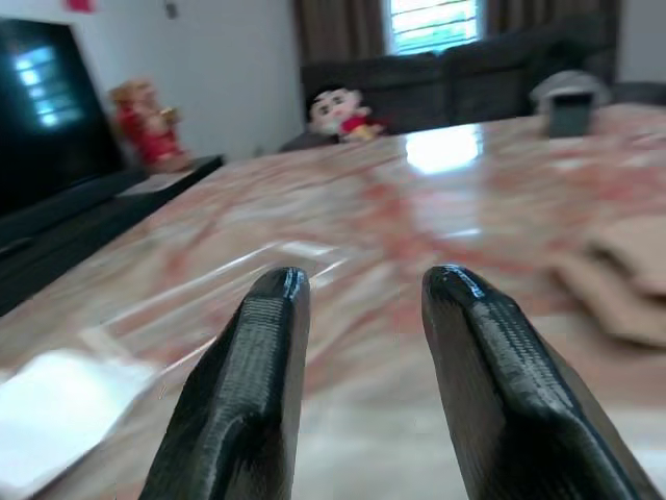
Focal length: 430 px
Operator: distance camera the white packet at 53,400
No need to be exact.
Robot: 243mm, roughly.
Operator: distance camera the spot at pixel 392,268
No need to be exact.
Robot: 361mm, roughly.
Operator: distance camera the spot at pixel 275,335
No need to be exact.
Robot: 66mm, roughly.
Operator: distance camera the spot at pixel 471,259
No need to be exact.
Robot: 350mm, roughly.
Operator: distance camera the spot at pixel 356,467
No need to be exact.
Robot: 192mm, roughly.
Operator: distance camera the spot at pixel 153,219
No need to be exact.
Robot: 657mm, roughly.
Operator: Report the depth value at the spot at pixel 81,370. No need to be exact.
Robot: 271mm.
